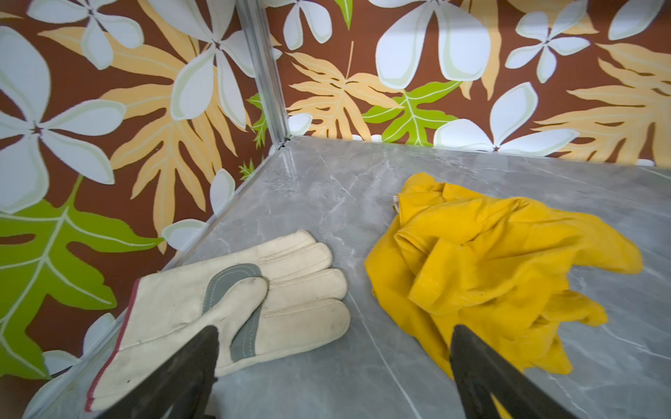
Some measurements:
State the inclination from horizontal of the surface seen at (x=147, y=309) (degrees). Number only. 3
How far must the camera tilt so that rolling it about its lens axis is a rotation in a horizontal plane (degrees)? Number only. 47
